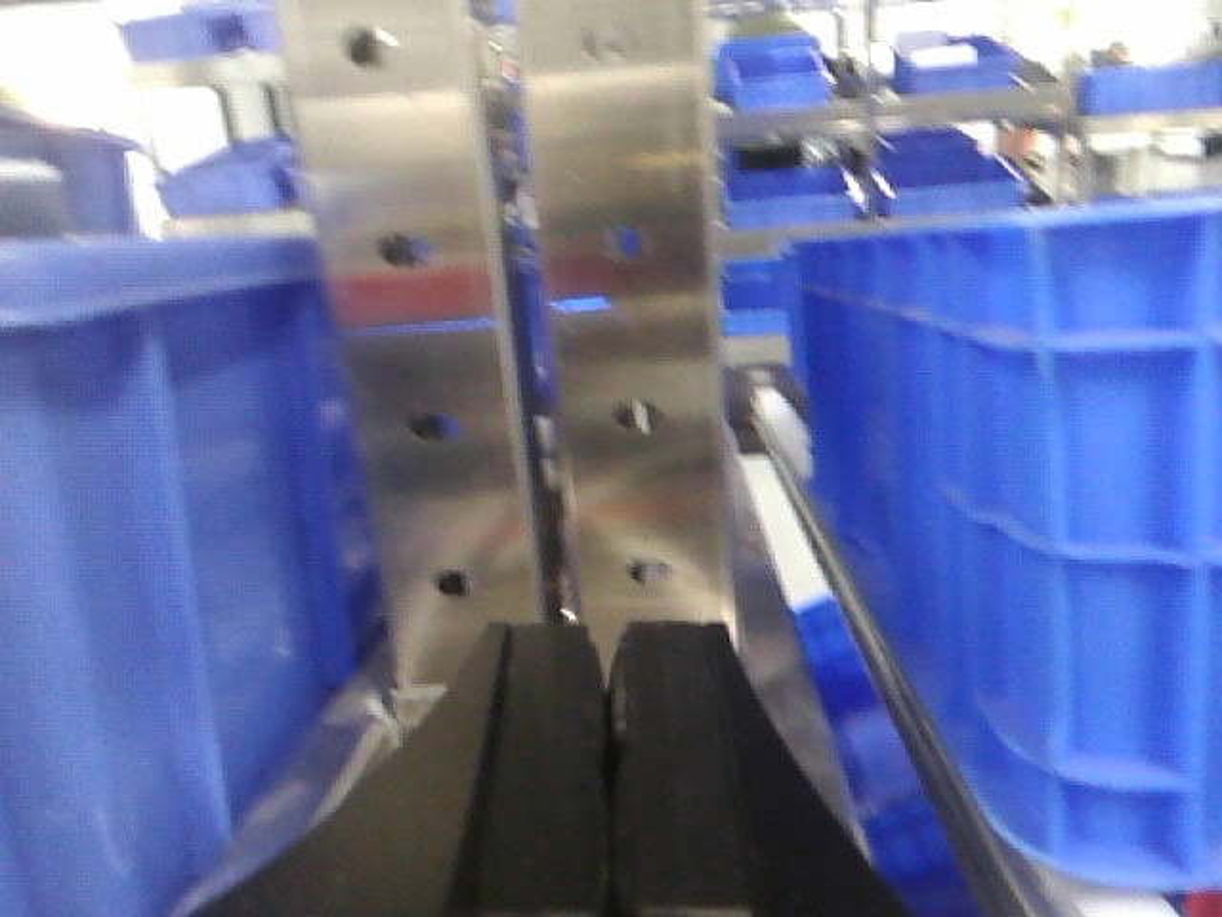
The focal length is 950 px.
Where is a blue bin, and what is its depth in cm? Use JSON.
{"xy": [1012, 371], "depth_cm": 25.0}
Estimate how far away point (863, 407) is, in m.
0.44
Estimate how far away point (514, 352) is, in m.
0.27
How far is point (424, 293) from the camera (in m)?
0.26
